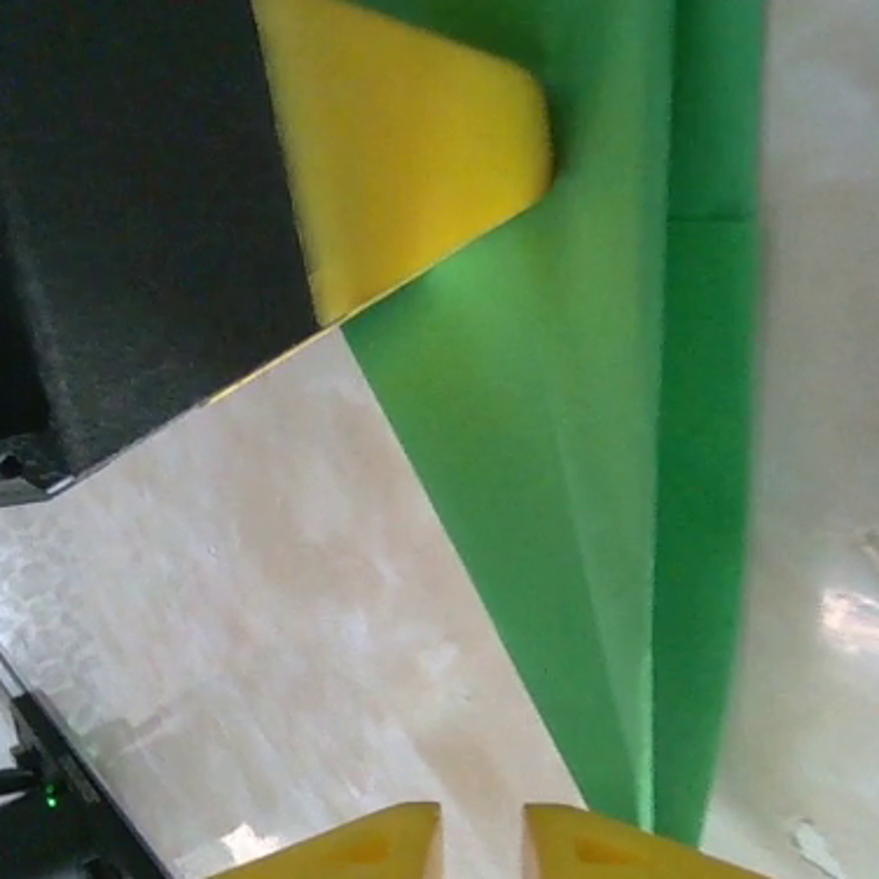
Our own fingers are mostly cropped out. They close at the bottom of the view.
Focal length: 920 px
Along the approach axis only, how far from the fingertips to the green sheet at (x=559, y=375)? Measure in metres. 0.059 metres
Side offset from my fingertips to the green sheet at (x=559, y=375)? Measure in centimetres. right: 1.1 centimetres
